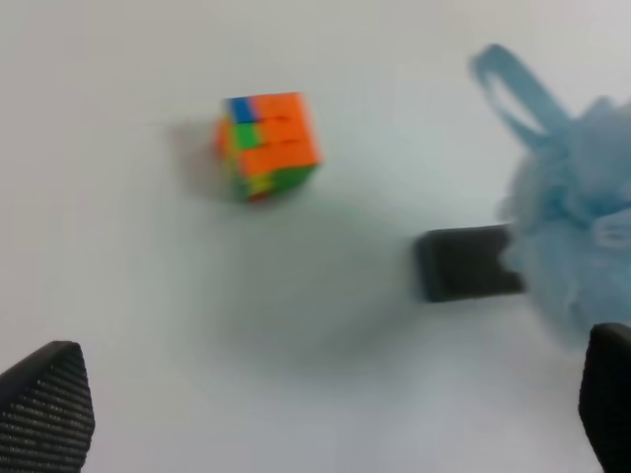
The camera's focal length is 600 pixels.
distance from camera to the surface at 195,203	17.6in
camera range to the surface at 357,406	17.3in
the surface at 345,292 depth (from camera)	18.1in
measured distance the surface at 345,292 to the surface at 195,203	5.2in
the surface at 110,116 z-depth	17.6in
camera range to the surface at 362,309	18.1in
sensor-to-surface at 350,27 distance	20.8in
